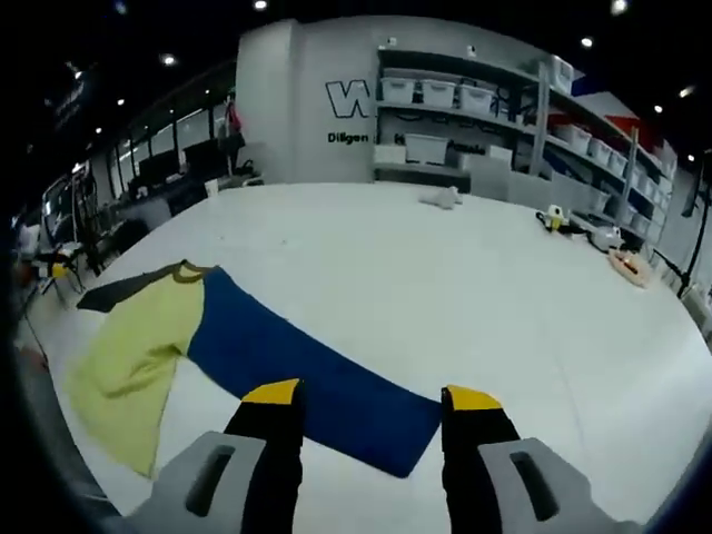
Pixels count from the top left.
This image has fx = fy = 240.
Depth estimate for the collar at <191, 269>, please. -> About 0.397 m
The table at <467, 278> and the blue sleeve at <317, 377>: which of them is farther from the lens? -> The table
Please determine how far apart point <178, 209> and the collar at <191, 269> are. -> About 2.069 m
